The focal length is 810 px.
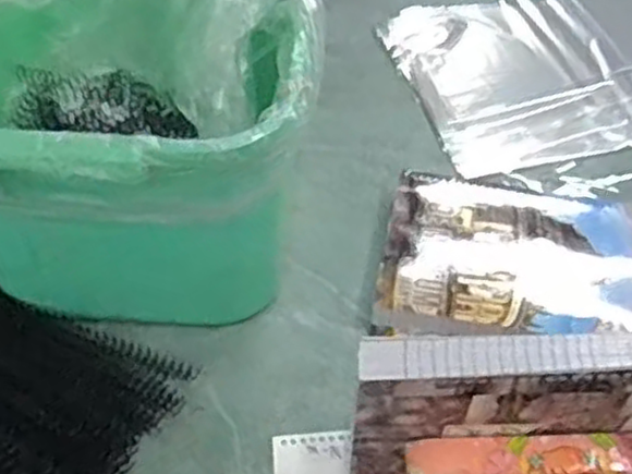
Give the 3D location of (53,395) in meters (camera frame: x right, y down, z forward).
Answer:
(-0.169, 0.105, 0.540)

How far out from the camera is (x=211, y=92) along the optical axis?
55.0cm

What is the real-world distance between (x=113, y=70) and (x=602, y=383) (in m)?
0.484

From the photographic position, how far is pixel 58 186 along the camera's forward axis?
0.459 meters

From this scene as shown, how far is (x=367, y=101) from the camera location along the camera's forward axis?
0.786 m

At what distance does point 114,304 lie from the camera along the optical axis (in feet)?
1.903

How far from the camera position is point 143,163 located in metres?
0.449

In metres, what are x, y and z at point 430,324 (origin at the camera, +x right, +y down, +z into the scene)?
(0.083, 0.063, 0.568)

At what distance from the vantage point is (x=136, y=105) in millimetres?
677

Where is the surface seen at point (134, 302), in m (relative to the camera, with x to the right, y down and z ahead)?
(-0.125, 0.048, 0.581)

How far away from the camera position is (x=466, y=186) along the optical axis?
0.682 m

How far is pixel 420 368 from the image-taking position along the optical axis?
14.24 inches

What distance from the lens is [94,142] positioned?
0.453 metres

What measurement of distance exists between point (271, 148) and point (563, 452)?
232 mm
